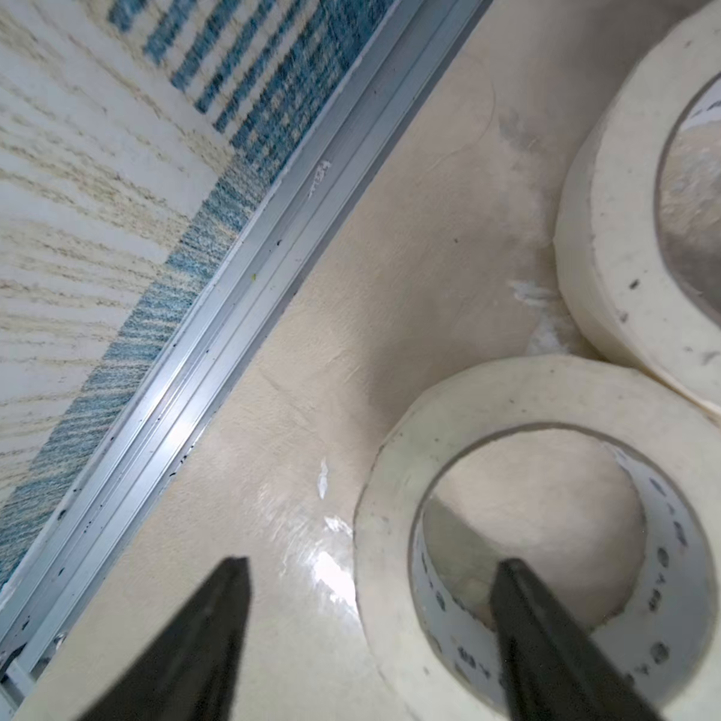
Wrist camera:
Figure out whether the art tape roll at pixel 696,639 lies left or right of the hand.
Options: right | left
right
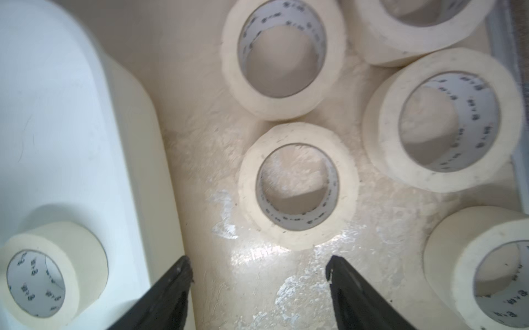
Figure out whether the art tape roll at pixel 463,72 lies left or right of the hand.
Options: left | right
right
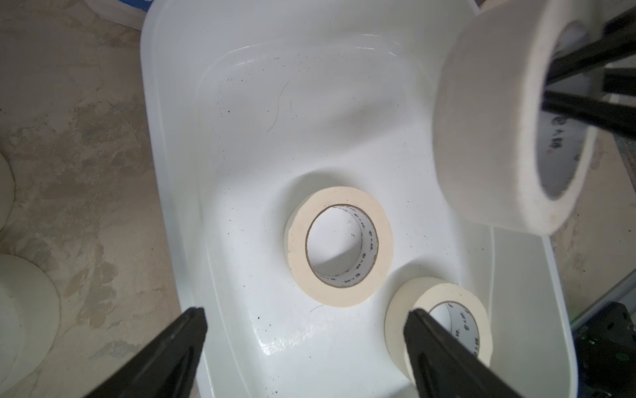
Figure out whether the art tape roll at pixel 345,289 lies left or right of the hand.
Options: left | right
right
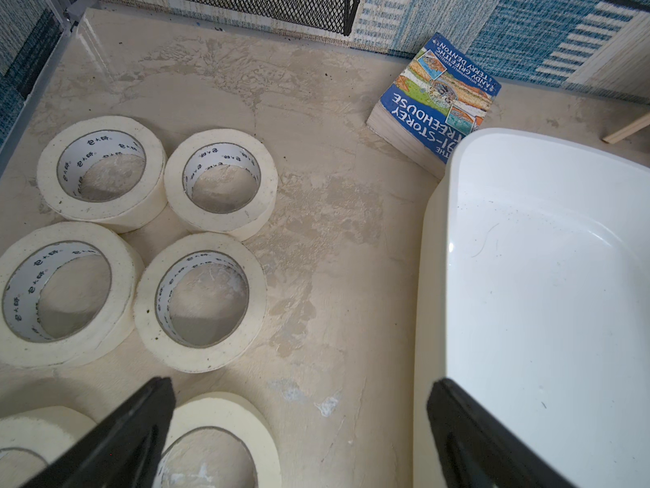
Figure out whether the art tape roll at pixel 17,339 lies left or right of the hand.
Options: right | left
left
